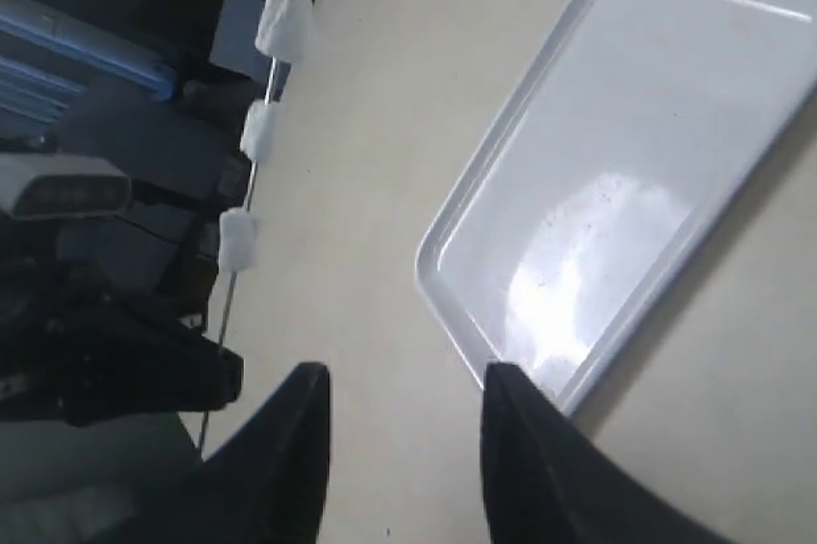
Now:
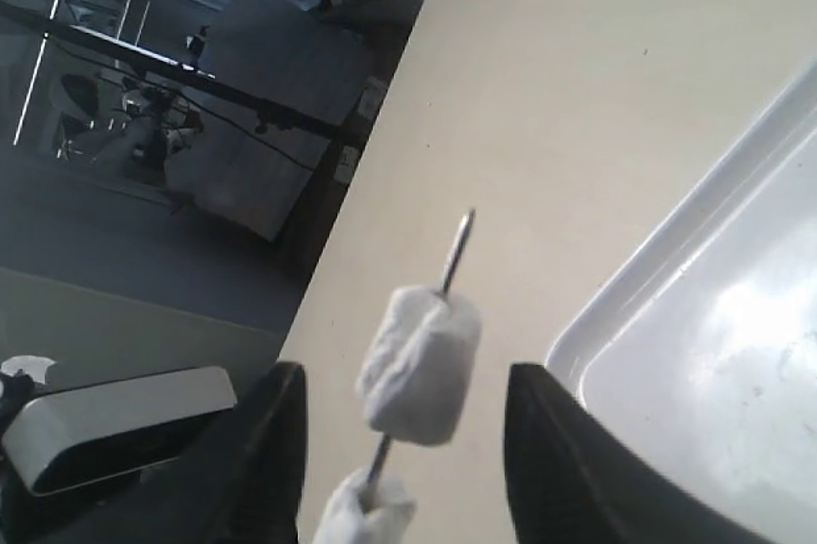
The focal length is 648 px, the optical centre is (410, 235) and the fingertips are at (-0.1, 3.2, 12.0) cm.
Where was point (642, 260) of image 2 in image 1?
[463, 181]
